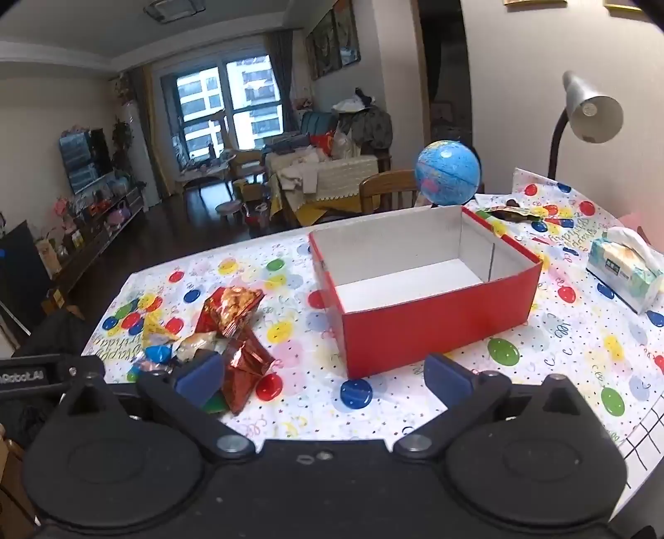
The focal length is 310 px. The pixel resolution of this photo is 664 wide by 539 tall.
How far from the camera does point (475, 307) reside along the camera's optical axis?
33.3 cm

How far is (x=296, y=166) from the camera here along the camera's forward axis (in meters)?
2.079

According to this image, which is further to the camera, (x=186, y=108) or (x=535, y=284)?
(x=186, y=108)

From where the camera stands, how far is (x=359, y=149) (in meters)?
2.106

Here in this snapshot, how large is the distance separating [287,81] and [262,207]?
286.2cm

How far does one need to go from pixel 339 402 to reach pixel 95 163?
4.304 meters

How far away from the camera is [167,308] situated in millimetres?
540

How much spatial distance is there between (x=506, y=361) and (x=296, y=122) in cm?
487.8

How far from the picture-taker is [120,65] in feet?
9.552

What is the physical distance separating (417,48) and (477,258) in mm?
2119

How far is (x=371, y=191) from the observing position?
1021 mm

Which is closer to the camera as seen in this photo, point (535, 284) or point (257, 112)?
point (535, 284)

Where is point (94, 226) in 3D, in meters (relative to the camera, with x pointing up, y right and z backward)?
(0.599, -2.448, -2.573)

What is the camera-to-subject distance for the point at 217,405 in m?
0.335

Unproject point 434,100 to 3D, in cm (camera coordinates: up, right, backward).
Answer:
(311.9, 185.9, -440.3)

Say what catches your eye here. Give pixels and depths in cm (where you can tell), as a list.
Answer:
- tissue pack (627,270)
- wooden chair (386,189): 102.9 cm
- desk lamp (589,108)
- red box (428,324): 33.0 cm
- Oreo packet (245,365): 34.4 cm
- blue globe (448,172): 52.0 cm

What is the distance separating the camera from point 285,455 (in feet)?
0.175

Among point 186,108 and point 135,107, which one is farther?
point 186,108
